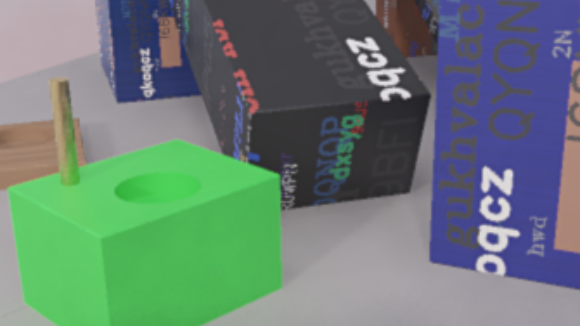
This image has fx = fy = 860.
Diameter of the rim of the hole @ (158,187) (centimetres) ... 2.5
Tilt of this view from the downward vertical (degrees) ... 70
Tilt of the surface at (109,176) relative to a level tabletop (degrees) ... 1
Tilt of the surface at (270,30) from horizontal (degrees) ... 20
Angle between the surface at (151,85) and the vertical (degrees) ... 0
